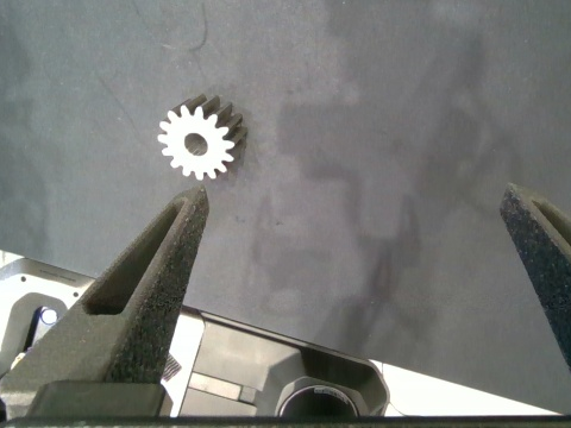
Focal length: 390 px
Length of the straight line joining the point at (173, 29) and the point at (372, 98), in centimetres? roughly 13 cm
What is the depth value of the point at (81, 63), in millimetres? roughly 272 mm
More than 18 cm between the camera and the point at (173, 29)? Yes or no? yes
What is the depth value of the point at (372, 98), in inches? roughly 10 in
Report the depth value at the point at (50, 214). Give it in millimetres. roughly 348 mm
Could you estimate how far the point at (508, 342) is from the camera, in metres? roughly 0.32 m
